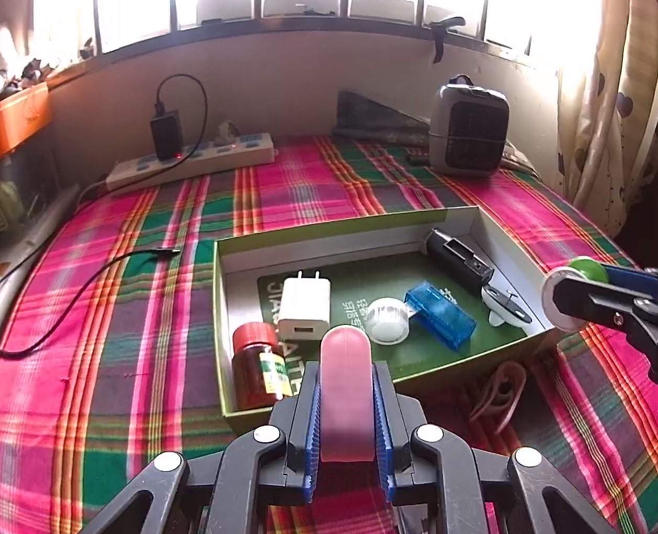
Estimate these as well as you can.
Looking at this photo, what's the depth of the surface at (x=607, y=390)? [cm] 16.7 cm.
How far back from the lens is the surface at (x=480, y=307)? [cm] 23.2 cm.
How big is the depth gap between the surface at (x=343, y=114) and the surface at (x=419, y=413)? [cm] 43.1 cm.
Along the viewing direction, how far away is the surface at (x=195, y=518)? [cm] 5.9 cm.
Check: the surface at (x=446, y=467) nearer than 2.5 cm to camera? No.
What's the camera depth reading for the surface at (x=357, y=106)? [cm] 49.8 cm.
